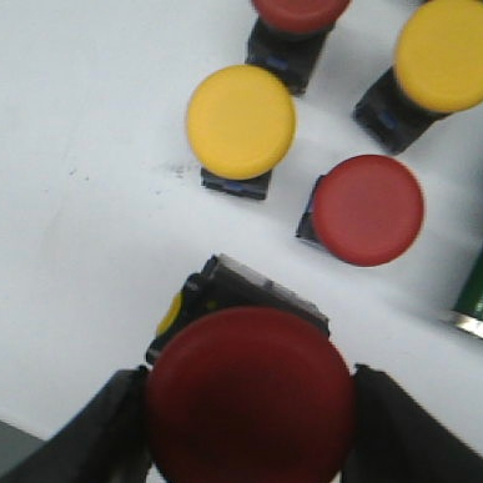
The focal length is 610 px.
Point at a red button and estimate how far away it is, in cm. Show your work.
Pixel: (250, 390)
Opposite edges: (147, 412), (353, 412)
Size in pixels = 353 - 147 = 206 px
Real size ≈ 3.8 cm
Distance from the camera = focal length * real size / size in pixels = 610 * 3.8 / 206 = 11.3 cm
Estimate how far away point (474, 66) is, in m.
0.206
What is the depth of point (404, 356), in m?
0.283
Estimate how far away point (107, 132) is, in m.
0.286
